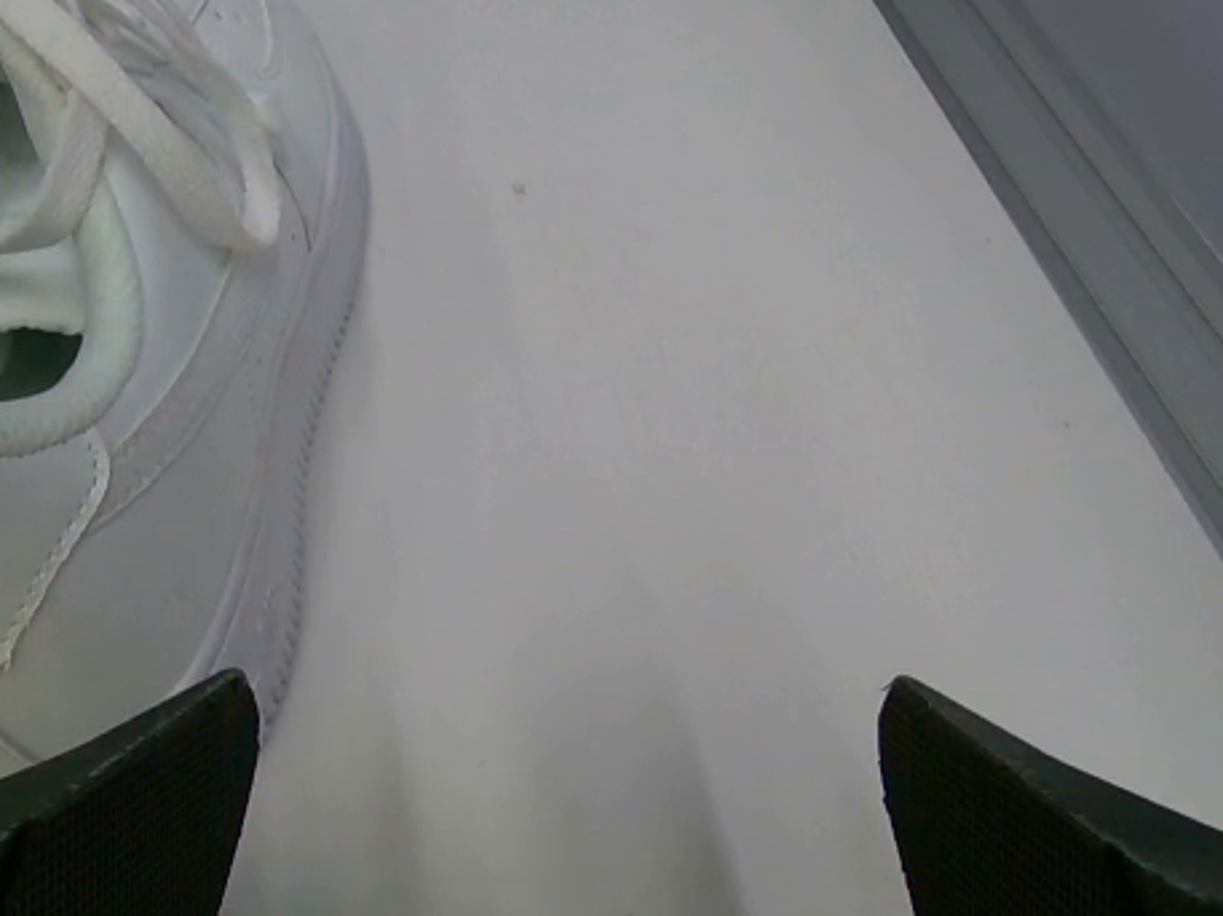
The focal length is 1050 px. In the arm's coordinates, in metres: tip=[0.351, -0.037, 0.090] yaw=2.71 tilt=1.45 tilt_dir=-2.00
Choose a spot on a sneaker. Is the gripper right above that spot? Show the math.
Sneaker: at (41, 314)
Where the gripper would land: (579, 865)
Offset right in the picture ~ -0.096 m
Offset up in the picture ~ 0.077 m
Picture right, in the arm's axes = (cos(yaw), sin(yaw)) = (cos(2.71), sin(2.71)) = (-0.908, 0.418)
Picture up, in the arm's axes = (-sin(yaw), cos(yaw)) = (-0.418, -0.908)
Move = offset right * picture right + offset up * picture up = -0.096 * (-0.908, 0.418) + 0.077 * (-0.418, -0.908) = (0.055, -0.110) m
Goal = tip + move = (0.351, -0.037) + (0.055, -0.110) = (0.406, -0.147) m
Length of the move = sqrt(0.055**2 + (-0.110)**2) = 0.123 m
Lined up (within 0.02 m)? 0.123 >= 0.02, so no
